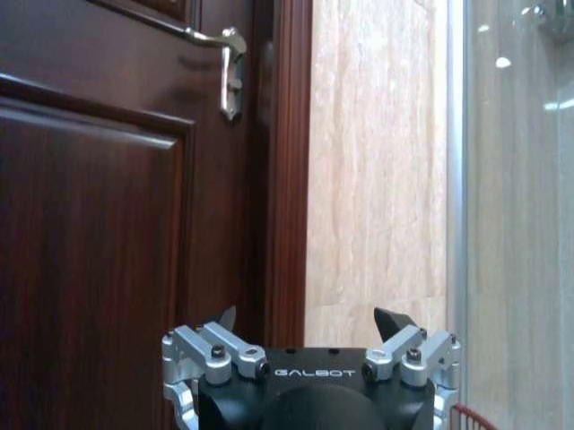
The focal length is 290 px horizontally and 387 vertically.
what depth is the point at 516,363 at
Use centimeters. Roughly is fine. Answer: 101 cm
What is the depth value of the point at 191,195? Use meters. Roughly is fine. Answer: 0.59 m
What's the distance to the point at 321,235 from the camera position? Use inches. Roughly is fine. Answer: 24 in
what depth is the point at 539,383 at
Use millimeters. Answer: 1104 mm
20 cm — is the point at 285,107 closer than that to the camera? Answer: no
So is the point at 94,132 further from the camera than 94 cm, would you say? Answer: no
